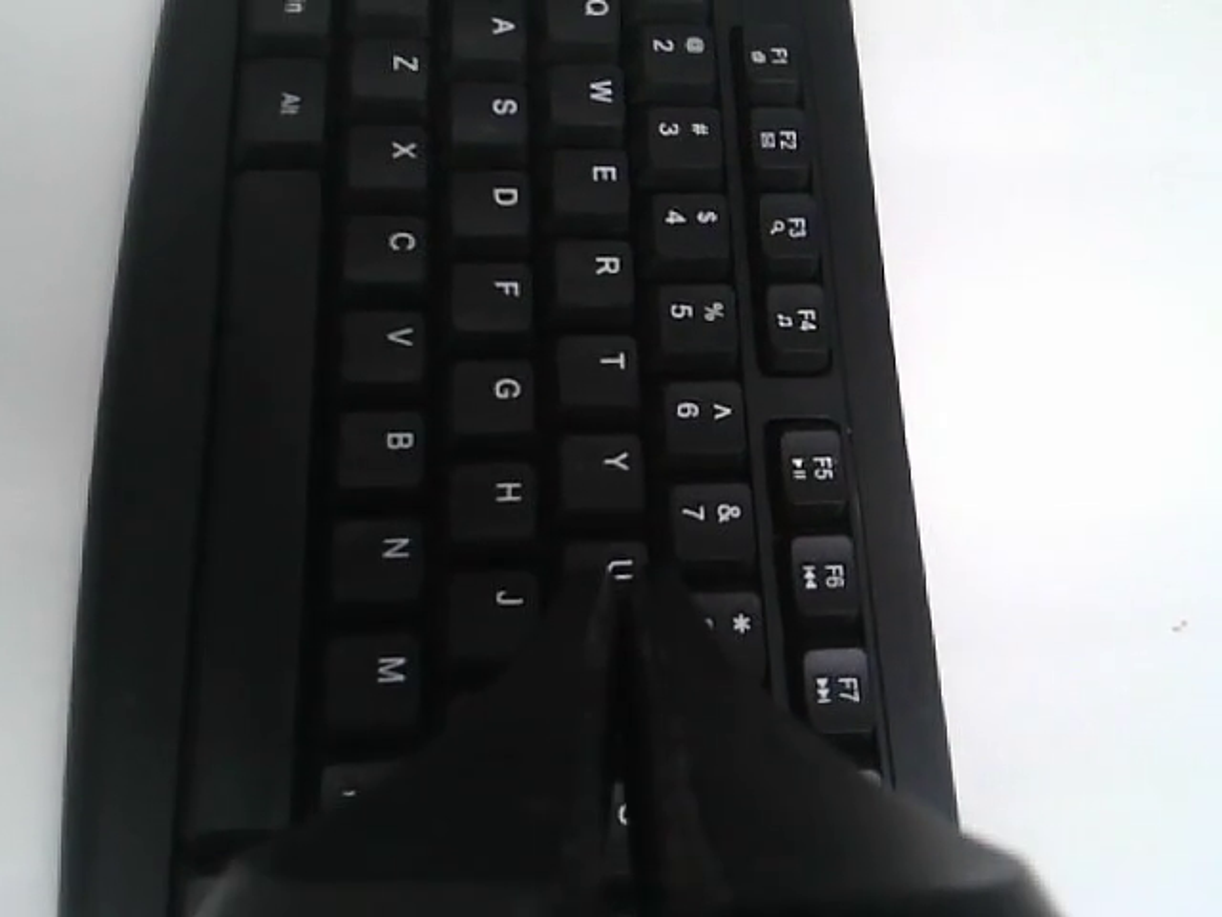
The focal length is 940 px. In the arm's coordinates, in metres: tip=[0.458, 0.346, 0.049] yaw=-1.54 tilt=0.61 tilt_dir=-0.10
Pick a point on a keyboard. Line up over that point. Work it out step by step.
Keyboard: pixel (503, 300)
Spot straight below the gripper: (593, 677)
Error right in the image ≈ -0.017 m
Error up in the image ≈ 0.066 m
Image right, in the arm's axes = (cos(yaw), sin(yaw)) = (cos(-1.54), sin(-1.54)) = (0.031, -1.000)
Image up, in the arm's axes = (-sin(yaw), cos(yaw)) = (1.000, 0.031)
Move = error right × image right + error up × image up = -0.017 × (0.031, -1.000) + 0.066 × (1.000, 0.031) = (0.065, 0.019) m
Goal = tip + move = (0.458, 0.346) + (0.065, 0.019) = (0.523, 0.365) m
Length of the move = √(0.065² + 0.019²) = 0.068 m
Lined up already (within 0.02 m)? 0.068 ≥ 0.02, so no
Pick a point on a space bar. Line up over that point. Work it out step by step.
Space bar: pixel (252, 574)
Spot straight below the gripper: (593, 677)
Error right in the image ≈ -0.056 m
Error up in the image ≈ 0.016 m
Image right, in the arm's axes = (cos(yaw), sin(yaw)) = (cos(-1.54), sin(-1.54)) = (0.031, -1.000)
Image up, in the arm's axes = (-sin(yaw), cos(yaw)) = (1.000, 0.031)
Move = error right × image right + error up × image up = -0.056 × (0.031, -1.000) + 0.016 × (1.000, 0.031) = (0.014, 0.056) m
Goal = tip + move = (0.458, 0.346) + (0.014, 0.056) = (0.472, 0.402) m
Length of the move = √(0.014² + 0.056²) = 0.058 m
Lined up already (within 0.02 m)? 0.058 ≥ 0.02, so no
